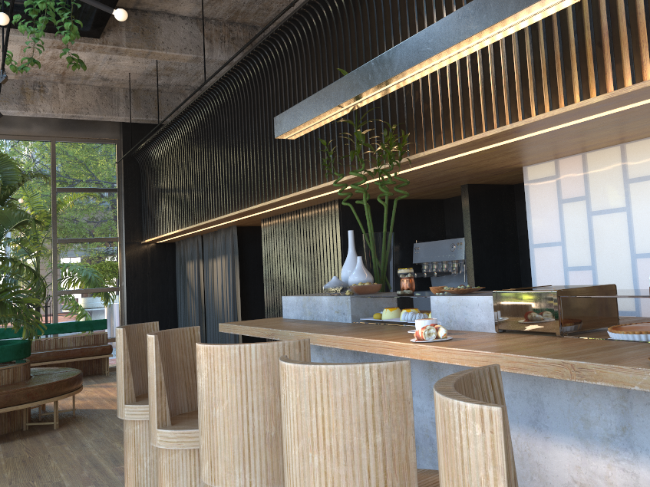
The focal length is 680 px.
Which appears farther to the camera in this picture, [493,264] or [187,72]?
[187,72]

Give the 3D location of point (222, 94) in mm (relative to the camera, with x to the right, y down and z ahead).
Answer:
(-1129, -1658, 7688)

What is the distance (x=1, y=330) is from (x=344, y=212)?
677 cm

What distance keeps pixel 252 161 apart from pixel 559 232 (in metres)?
3.49

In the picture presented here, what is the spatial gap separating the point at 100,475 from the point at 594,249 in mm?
3824

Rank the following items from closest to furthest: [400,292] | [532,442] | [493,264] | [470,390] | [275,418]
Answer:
[470,390] → [275,418] → [532,442] → [400,292] → [493,264]

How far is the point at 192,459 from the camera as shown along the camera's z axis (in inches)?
121

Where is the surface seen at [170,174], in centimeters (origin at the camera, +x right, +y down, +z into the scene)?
(-218, -100, 1005)

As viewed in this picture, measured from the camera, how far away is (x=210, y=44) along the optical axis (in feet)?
27.0

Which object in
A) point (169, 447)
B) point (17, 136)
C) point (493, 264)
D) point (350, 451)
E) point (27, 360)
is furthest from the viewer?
point (17, 136)

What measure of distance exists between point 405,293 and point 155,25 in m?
5.64

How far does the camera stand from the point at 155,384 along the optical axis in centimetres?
314

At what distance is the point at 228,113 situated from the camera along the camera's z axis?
303 inches

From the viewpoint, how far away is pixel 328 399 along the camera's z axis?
5.54 feet

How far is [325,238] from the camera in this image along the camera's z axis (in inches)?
265

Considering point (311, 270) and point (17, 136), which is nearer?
point (311, 270)

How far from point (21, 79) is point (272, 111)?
5.69m

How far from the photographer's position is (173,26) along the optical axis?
317 inches

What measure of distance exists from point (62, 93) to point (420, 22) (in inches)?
313

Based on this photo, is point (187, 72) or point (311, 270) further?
point (187, 72)

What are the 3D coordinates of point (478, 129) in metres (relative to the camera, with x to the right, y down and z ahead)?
(0.86, -0.65, 3.76)

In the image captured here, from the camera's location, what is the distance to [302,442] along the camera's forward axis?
1743 millimetres

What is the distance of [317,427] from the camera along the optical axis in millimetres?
1705
